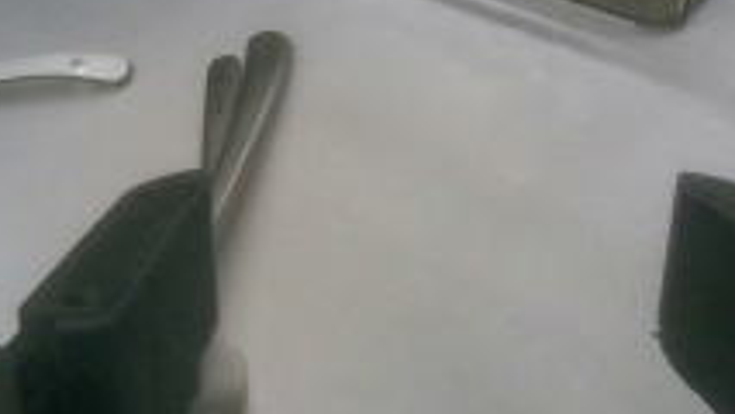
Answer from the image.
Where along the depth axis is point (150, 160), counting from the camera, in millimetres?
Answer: 268 millimetres
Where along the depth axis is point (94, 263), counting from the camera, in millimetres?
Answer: 77 millimetres
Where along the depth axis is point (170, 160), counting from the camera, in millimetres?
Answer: 267 millimetres
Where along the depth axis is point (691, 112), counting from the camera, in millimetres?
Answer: 239 millimetres
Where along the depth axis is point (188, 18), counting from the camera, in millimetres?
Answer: 324 millimetres
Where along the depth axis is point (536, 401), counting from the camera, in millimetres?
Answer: 186 millimetres
